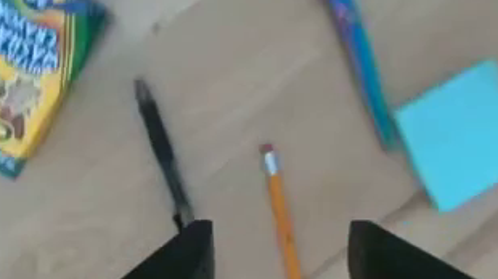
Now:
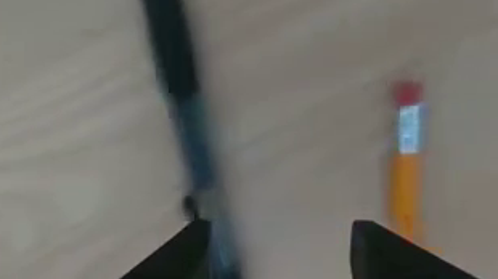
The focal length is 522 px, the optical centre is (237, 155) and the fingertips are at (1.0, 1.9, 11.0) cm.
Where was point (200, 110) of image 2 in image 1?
[175, 167]
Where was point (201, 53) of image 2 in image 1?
[173, 143]
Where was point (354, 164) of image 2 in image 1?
[250, 184]
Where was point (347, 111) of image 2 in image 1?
[242, 160]
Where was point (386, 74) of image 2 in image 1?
[254, 142]
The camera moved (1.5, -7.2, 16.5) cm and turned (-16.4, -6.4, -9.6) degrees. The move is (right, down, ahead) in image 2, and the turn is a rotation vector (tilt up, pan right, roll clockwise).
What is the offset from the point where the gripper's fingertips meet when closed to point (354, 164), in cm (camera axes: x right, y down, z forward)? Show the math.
In image 1: (250, 184)
Lens distortion: small
Corrected for the turn = (250, 184) rotated by (16.4, 6.4, 9.6) degrees = (318, 39)
Disparity in y = 39 - 164 = -125 px
Pixels from centre = 39 - 155 = -116 px
Depth = (focal length · move down - pixels from centre · move ahead) / disparity = (522 · (-7.2) - (-116) · 16.5) / (-125) = (-3758.4 - (-1914)) / (-125) = -1844.4 / (-125) = 14.8 cm
Right of the camera = (x - centre x) · depth / focal length = (354 - 237) · 14.8 / 522 = 3.3 cm
Down from the camera = (y - centre y) · depth / focal length = (164 - 155) · 14.8 / 522 = 0.3 cm
Offset = (right, down, depth) - fingertips = (3.3, 0.3, 14.8) - (1.0, 1.9, 11.0) = (2.3, -1.6, 3.8) cm
Between the fingers? no
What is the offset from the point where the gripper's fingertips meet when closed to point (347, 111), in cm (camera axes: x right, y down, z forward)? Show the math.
In image 1: (242, 160)
Lens distortion: small
Corrected for the turn = (242, 160) rotated by (16.4, 6.4, 9.6) degrees = (314, 13)
Disparity in y = 13 - 111 = -98 px
Pixels from centre = 13 - 155 = -142 px
Depth = (focal length · move down - pixels from centre · move ahead) / disparity = (522 · (-7.2) - (-142) · 16.5) / (-98) = (-3758.4 - (-2343)) / (-98) = -1415.4 / (-98) = 14.4 cm
Right of the camera = (x - centre x) · depth / focal length = (347 - 237) · 14.4 / 522 = 3.0 cm
Down from the camera = (y - centre y) · depth / focal length = (111 - 155) · 14.4 / 522 = -1.2 cm
Offset = (right, down, depth) - fingertips = (3.0, -1.2, 14.4) - (1.0, 1.9, 11.0) = (2.0, -3.1, 3.4) cm
Between the fingers? no
